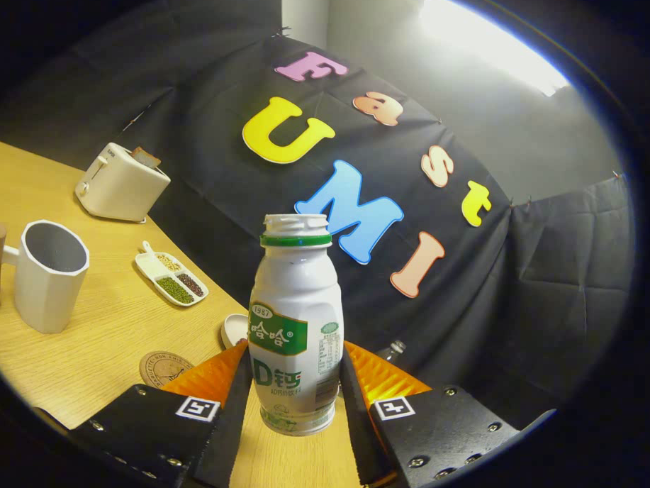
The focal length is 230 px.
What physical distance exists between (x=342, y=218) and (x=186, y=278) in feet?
1.83

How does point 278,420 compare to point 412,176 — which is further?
point 412,176

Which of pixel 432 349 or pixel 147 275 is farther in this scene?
pixel 432 349

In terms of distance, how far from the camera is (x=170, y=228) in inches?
28.17

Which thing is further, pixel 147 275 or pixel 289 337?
pixel 147 275

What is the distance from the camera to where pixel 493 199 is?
0.93m

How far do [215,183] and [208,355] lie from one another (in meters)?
0.68

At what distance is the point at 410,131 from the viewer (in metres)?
0.86

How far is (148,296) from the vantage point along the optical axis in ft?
1.01

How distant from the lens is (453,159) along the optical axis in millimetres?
893

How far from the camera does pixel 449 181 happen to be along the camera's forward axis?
2.922 feet

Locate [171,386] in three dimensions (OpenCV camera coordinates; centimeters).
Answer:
(-6.8, 7.5, 6.9)

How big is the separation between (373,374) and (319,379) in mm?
31

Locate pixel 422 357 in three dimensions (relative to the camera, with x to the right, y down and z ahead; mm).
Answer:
(428, 538, 811)

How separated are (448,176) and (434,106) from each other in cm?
45.2

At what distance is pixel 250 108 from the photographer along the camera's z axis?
0.75 m

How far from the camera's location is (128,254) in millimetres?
363
